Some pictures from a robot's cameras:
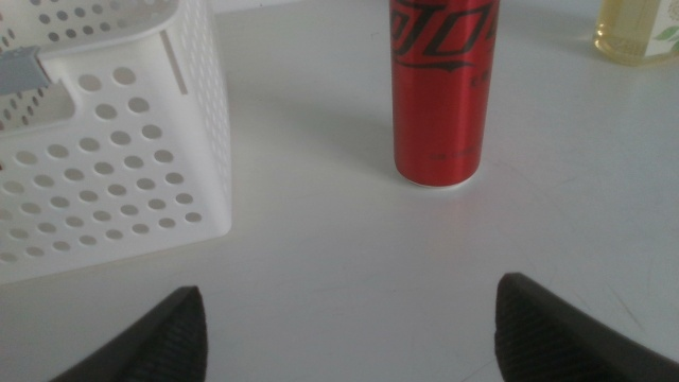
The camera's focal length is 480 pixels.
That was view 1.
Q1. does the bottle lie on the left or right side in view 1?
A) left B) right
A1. B)

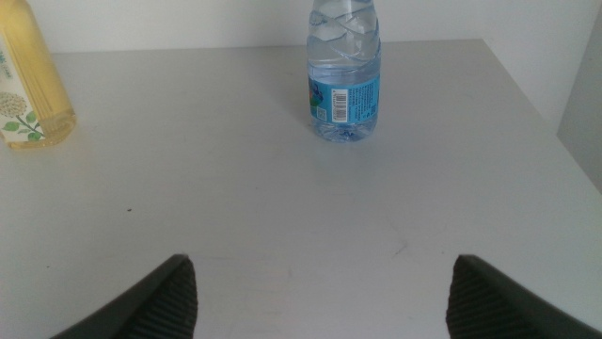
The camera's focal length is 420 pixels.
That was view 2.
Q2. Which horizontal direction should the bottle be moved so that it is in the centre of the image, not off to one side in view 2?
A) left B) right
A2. B)

